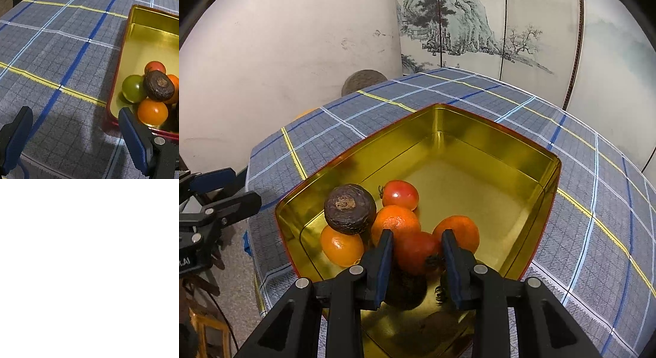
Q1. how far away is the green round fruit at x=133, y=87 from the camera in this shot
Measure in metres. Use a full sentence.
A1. Measured from the camera, the green round fruit at x=133, y=87 is 0.187 m away.

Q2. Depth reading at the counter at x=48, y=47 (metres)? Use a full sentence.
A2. From where the picture was taken, the counter at x=48, y=47 is about 0.264 m away.

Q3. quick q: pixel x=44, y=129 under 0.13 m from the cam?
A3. no

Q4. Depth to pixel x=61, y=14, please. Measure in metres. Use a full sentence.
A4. Pixel x=61, y=14 lies at roughly 0.322 m from the camera.

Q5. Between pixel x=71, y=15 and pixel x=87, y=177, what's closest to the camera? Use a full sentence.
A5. Of pixel x=71, y=15 and pixel x=87, y=177, the shallower in depth is pixel x=87, y=177.

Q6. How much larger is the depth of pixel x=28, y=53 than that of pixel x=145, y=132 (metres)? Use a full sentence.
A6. The offset in depth of pixel x=28, y=53 relative to pixel x=145, y=132 is 0.168 m.

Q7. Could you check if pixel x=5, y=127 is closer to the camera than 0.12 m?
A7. yes

